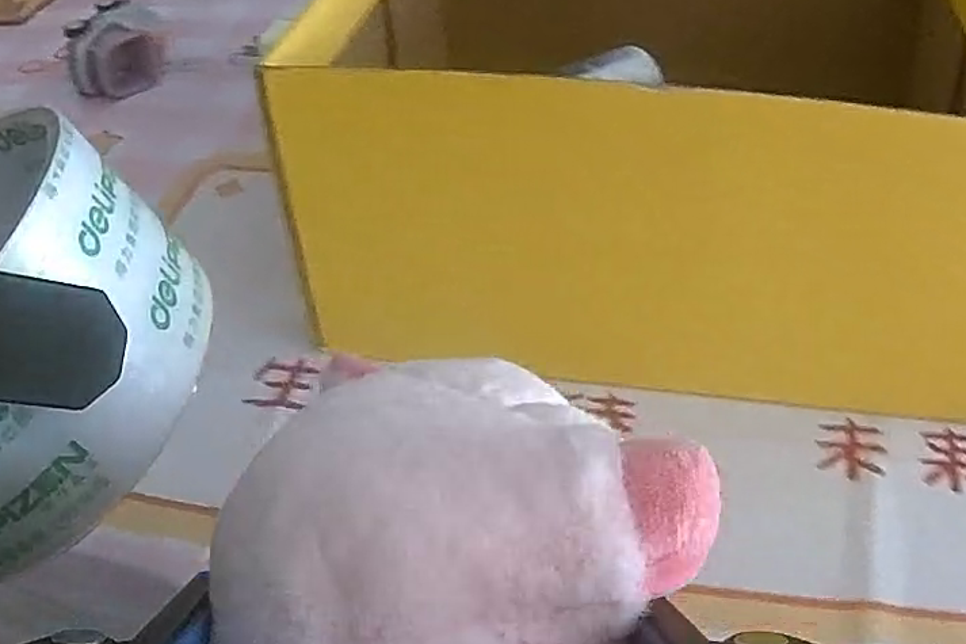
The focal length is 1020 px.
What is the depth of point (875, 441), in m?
0.319
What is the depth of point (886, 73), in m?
0.441
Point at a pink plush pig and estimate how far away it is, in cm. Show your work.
Pixel: (449, 605)
Edge pixels: (210, 611), (637, 622)
Size in pixels = √((637 − 210)² + (622 − 611)²) = 427 px
Real size ≈ 5.1 cm
Distance = focal length × real size / size in pixels = 1020 × 5.1 / 427 = 12.2 cm
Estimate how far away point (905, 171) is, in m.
0.258
